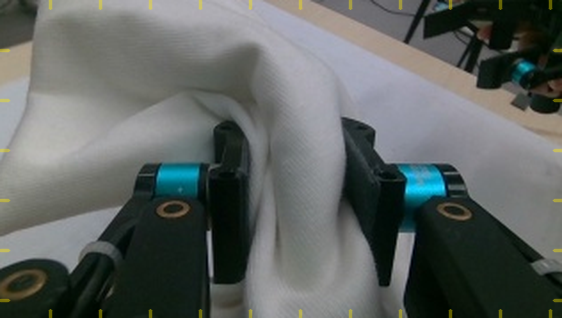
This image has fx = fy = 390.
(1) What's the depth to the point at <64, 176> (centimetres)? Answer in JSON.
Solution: {"estimate_cm": 9.7}
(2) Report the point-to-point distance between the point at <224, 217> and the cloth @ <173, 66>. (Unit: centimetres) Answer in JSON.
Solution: {"estimate_cm": 5.5}
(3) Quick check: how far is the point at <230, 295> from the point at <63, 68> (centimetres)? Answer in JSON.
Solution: {"estimate_cm": 8.3}
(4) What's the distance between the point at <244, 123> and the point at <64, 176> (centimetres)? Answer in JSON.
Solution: {"estimate_cm": 5.0}
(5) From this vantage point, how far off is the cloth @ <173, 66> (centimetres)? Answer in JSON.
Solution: {"estimate_cm": 11.4}
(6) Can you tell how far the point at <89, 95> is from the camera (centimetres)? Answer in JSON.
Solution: {"estimate_cm": 11.4}
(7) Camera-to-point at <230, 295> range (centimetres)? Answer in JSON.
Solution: {"estimate_cm": 8.5}
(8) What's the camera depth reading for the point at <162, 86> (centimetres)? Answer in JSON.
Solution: {"estimate_cm": 11.6}
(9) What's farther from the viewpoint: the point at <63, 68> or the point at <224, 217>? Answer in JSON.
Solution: {"estimate": "point at <63, 68>"}
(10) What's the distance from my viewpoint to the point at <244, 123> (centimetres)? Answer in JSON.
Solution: {"estimate_cm": 11.0}
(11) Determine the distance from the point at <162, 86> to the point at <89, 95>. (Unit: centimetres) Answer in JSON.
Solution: {"estimate_cm": 2.3}
